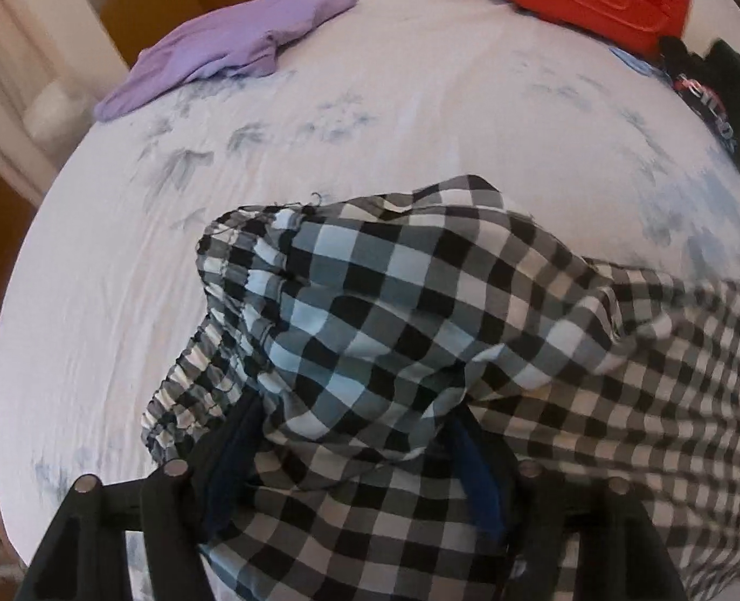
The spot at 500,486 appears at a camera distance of 6.7 cm.
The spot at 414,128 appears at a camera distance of 18.5 cm.
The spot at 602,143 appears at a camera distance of 17.8 cm.
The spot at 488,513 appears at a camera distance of 6.7 cm.
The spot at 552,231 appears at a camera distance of 15.0 cm.
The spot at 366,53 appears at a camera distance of 23.4 cm.
